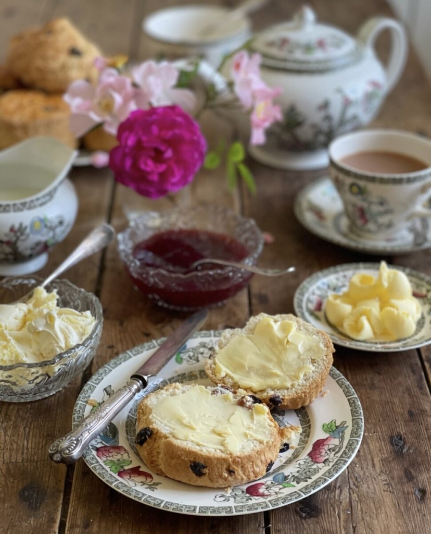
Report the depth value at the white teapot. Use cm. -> Around 94.0 cm.
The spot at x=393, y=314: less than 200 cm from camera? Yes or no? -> yes
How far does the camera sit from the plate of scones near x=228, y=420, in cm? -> Looks like 61.0 cm.
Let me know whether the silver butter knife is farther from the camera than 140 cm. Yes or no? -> no
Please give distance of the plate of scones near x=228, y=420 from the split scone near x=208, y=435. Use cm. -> About 1.7 cm.
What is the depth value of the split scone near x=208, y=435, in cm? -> 59.9 cm, roughly.
